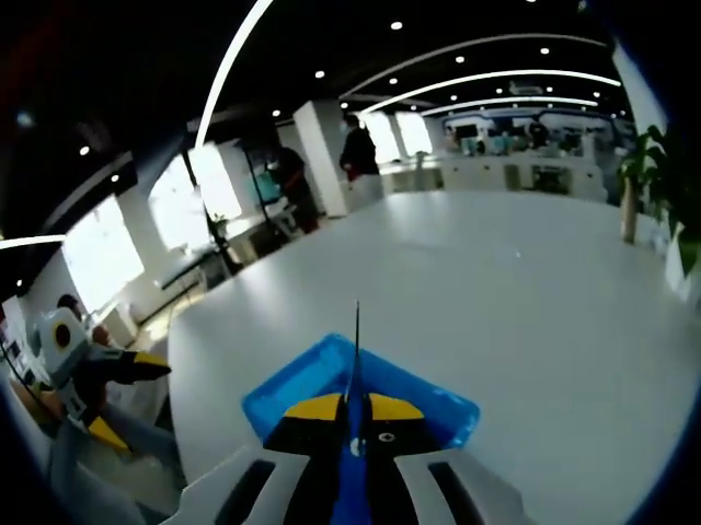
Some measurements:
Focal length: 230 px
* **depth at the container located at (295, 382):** 21.2 cm
